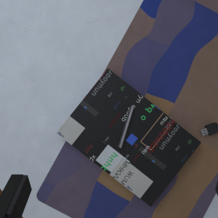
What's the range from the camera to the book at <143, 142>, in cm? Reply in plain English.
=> I'd say 42cm.
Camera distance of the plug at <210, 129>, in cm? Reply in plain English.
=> Somewhere near 44cm.
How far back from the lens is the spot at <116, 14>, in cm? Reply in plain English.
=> Estimated at 45cm.
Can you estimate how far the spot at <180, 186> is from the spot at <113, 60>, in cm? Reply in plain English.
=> Looks like 26cm.
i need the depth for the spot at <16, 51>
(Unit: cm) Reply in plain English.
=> 44cm or so.
